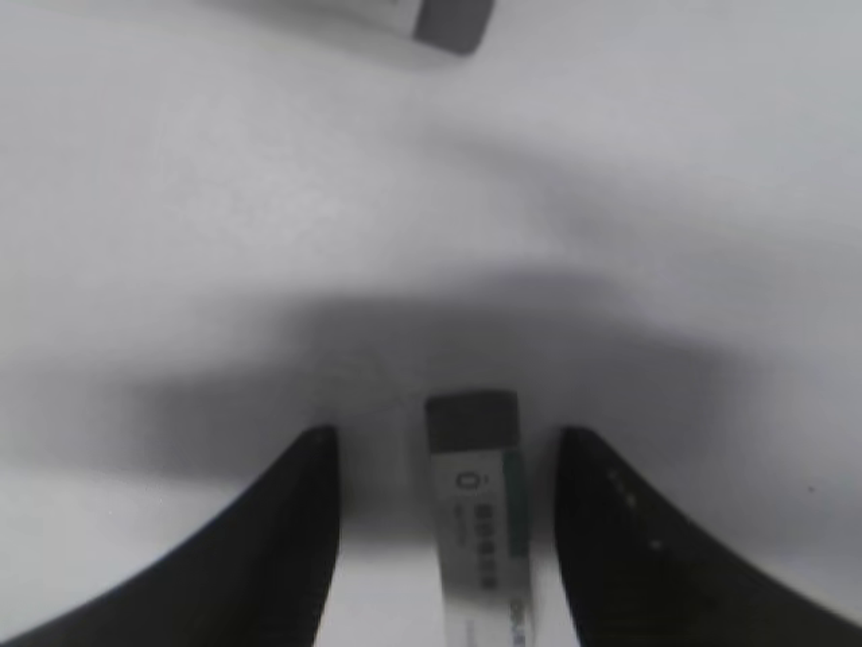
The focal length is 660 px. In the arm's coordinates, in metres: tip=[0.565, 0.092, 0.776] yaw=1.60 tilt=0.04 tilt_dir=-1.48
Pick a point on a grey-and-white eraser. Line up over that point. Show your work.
Grey-and-white eraser: pixel (478, 533)
Where the gripper would land: (444, 474)
Gap right in the image ~ 0.006 m
Gap up in the image ~ -0.006 m
Image right, in the arm's axes = (cos(yaw), sin(yaw)) = (cos(1.60), sin(1.60)) = (-0.029, 1.000)
Image up, in the arm's axes = (-sin(yaw), cos(yaw)) = (-1.000, -0.029)
Move = gap right * image right + gap up * image up = 0.006 * (-0.029, 1.000) + (-0.006) * (-1.000, -0.029) = (0.006, 0.006) m
Target = tip + move = (0.565, 0.092) + (0.006, 0.006) = (0.571, 0.098) m
Length of the move = sqrt(0.006**2 + 0.006**2) = 0.008 m
Already lined up (within 0.02 m)? 0.008 < 0.02, so yes
